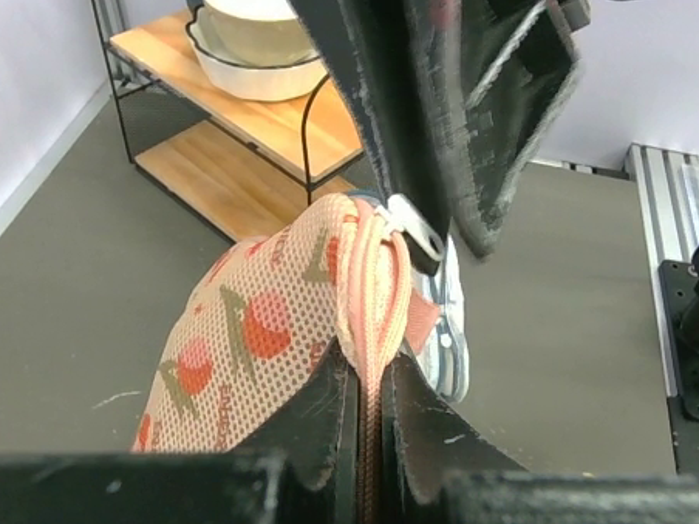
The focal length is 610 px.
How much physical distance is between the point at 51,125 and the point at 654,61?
29.76 inches

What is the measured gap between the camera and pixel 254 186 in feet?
2.325

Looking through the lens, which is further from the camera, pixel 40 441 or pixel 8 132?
pixel 8 132

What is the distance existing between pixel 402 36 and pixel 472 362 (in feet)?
1.537

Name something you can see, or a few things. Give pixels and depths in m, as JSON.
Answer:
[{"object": "bag", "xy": [271, 326], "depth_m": 0.187}]

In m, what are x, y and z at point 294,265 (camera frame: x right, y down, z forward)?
(-0.017, 0.001, 0.184)

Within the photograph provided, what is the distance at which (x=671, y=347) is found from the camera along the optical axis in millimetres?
603

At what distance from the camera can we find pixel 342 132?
1.758ft

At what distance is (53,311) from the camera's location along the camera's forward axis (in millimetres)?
599

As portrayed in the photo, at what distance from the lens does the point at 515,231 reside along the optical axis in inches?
27.84

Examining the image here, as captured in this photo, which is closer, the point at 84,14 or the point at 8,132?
the point at 8,132

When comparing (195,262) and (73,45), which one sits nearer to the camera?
(195,262)

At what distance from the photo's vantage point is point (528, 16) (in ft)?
0.551

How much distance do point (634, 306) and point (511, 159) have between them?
557mm

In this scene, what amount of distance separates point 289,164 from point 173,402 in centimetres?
31.5

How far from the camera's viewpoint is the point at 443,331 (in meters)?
0.451

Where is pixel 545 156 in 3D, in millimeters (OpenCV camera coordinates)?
(284, -152, 868)

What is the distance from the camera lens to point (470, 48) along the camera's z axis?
0.514 ft
